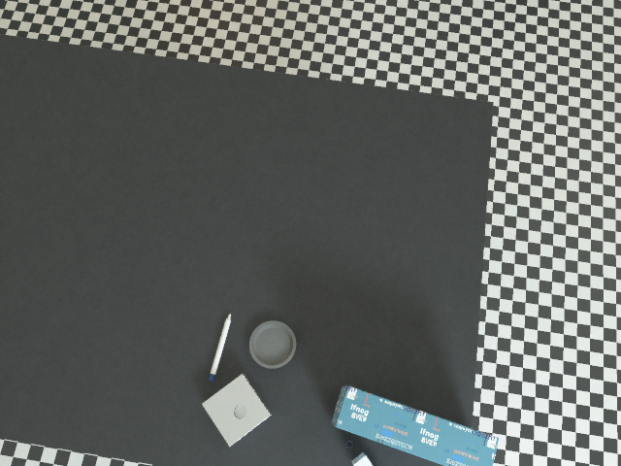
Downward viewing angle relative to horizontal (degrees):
73
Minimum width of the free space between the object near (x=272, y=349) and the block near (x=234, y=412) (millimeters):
24
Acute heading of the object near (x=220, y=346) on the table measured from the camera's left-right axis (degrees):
76
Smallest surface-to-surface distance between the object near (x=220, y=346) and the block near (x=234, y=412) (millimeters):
18
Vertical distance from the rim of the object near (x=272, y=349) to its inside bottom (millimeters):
8
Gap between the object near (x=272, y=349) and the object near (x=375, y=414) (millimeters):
81
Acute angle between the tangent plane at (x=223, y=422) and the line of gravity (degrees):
90
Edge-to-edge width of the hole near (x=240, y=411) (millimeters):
18
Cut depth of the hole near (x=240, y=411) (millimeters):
9
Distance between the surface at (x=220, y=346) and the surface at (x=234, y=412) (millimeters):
93
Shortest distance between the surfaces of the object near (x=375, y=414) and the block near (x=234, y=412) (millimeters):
83
